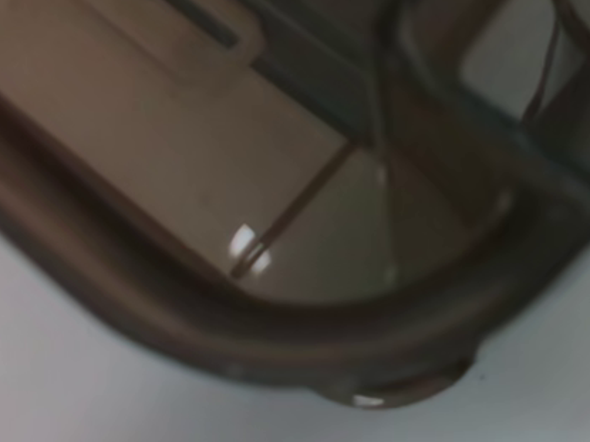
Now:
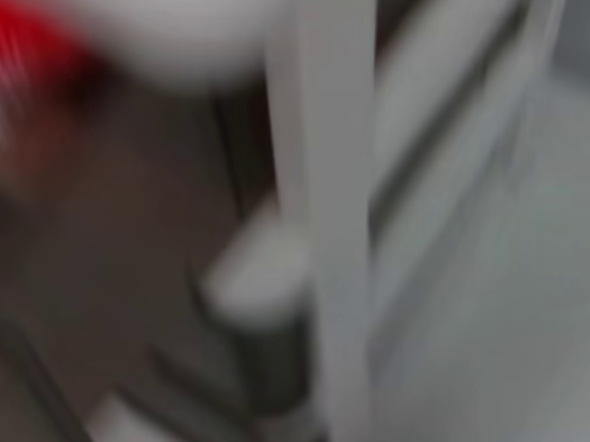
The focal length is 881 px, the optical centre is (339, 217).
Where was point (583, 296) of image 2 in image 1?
out of view
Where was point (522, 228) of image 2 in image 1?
out of view
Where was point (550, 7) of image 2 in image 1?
out of view
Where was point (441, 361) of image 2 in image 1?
out of view
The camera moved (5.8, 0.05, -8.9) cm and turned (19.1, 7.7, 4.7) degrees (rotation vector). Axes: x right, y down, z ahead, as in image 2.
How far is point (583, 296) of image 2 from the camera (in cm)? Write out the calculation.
Same point in image 1: out of view, so can't triangulate
Depth ~ 44.8 cm
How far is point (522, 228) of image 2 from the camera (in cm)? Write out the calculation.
Same point in image 1: out of view, so can't triangulate
Depth ~ 45.9 cm
